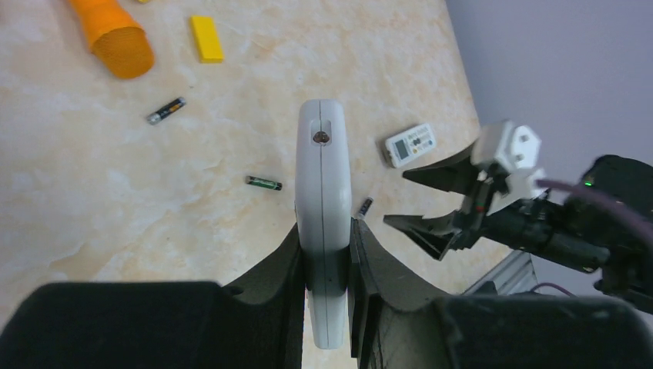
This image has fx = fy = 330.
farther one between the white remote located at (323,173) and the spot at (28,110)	The spot at (28,110).
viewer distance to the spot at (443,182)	40 cm.
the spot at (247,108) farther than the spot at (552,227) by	9 cm.
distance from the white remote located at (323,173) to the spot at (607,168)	27 cm.
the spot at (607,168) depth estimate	26 cm.
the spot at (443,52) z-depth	73 cm.
